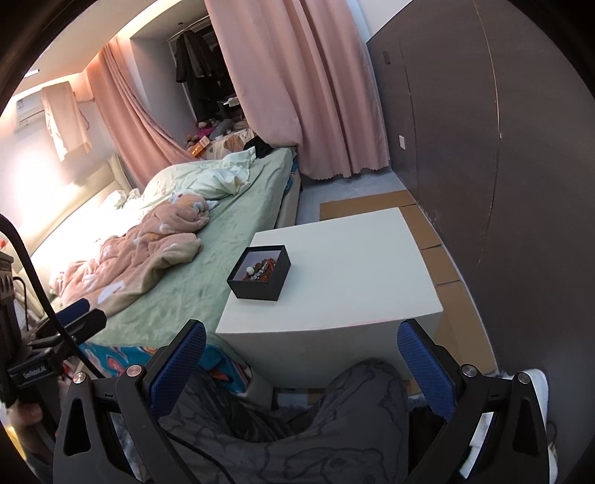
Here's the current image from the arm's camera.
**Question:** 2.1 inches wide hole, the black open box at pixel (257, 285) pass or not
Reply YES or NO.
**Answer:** NO

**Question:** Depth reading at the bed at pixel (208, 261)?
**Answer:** 26.0 inches

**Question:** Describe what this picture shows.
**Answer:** A bedroom seen from above a seated person's lap, with a white table holding a small black box, an unmade bed on the left, pink curtains and a dark panelled wall on the right.

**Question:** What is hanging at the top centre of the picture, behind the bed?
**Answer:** A pink curtain

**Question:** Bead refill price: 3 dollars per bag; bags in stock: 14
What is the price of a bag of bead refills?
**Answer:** A bag of bead refills costs 3 dollars.

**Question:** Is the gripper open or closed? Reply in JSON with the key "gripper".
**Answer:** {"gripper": "open"}

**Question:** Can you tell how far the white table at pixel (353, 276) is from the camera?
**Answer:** 18.2 inches

